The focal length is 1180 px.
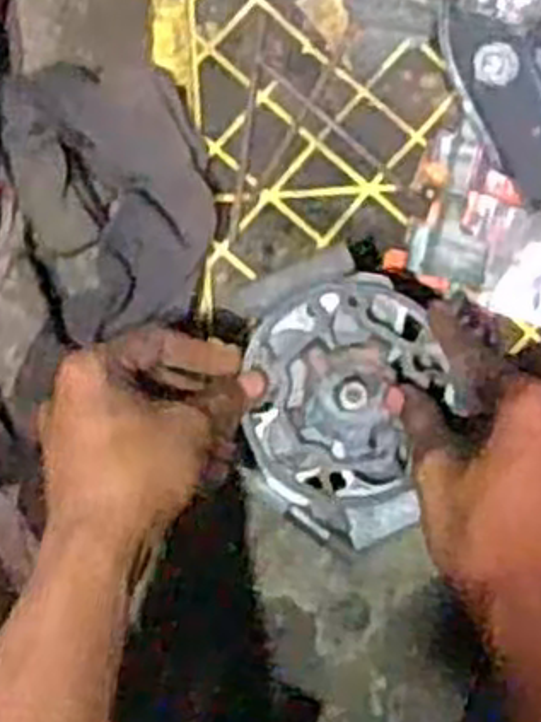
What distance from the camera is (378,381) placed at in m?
0.579

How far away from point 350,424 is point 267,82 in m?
0.233

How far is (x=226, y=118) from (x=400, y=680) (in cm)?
34.6

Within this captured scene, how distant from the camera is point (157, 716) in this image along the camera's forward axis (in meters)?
0.704

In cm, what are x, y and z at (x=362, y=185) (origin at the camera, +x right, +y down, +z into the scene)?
(5.5, -10.5, 70.1)

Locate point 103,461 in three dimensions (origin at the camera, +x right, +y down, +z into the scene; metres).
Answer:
(-0.068, 0.040, 0.499)

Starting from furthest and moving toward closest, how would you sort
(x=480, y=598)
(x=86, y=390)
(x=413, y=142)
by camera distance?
(x=413, y=142), (x=86, y=390), (x=480, y=598)

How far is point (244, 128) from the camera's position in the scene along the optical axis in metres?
0.699

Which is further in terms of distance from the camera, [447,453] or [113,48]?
[113,48]

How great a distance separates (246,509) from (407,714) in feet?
0.498

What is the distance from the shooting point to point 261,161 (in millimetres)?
700

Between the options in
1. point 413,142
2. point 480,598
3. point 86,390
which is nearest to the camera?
point 480,598

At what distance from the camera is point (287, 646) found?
0.708 m

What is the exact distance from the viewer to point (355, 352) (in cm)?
58.0

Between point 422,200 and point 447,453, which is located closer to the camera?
point 447,453

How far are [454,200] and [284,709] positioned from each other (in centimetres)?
31.1

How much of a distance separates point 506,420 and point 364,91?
0.284 m

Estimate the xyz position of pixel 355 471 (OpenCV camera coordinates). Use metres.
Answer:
(0.042, 0.054, 0.588)

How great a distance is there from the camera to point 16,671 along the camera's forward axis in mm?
434

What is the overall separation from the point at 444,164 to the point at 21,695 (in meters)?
0.398

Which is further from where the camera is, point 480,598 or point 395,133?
point 395,133

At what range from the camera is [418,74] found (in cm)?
69.5

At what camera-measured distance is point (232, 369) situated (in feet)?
1.867
